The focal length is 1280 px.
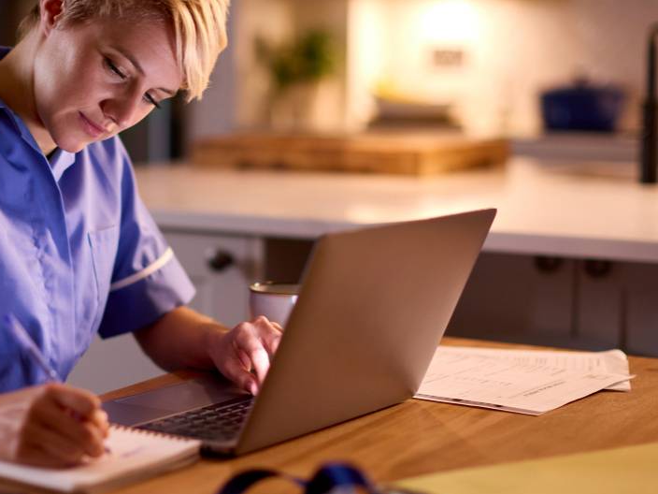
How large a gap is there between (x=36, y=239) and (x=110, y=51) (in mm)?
237

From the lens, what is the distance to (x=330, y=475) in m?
0.88

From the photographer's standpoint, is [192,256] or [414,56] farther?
[414,56]

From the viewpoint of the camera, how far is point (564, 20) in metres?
4.91

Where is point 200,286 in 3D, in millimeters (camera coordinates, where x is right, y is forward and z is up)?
(-254, 2528, -79)

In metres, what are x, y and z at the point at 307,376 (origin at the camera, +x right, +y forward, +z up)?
(-0.02, 1.10, -0.11)

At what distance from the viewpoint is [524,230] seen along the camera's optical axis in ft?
7.10

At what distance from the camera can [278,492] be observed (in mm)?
975

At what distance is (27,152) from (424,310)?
503 millimetres

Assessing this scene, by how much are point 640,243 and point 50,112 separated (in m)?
1.04

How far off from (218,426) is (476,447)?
232 mm

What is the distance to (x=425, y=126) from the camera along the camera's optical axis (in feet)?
15.1

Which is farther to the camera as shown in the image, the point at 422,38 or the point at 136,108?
the point at 422,38

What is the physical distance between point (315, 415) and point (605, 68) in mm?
3932

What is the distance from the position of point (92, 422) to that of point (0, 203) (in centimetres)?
48

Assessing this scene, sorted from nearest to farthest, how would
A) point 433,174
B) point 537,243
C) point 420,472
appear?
1. point 420,472
2. point 537,243
3. point 433,174

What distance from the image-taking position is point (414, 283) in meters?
1.14

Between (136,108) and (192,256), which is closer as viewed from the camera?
(136,108)

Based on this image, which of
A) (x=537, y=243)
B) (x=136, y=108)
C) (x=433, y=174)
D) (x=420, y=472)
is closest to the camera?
(x=420, y=472)

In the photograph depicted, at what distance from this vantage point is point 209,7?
138 centimetres

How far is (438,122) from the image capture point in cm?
462

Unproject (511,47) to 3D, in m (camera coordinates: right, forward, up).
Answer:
(0.70, 4.97, 0.76)

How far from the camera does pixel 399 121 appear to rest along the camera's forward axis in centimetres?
462
